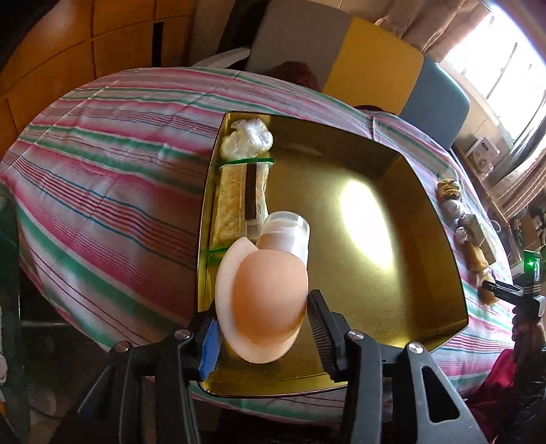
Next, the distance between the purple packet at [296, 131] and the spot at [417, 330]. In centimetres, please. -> I can't tell, because I don't see any purple packet.
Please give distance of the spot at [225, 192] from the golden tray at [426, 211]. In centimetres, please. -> 26.0 centimeters or so.
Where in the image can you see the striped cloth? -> [102, 164]
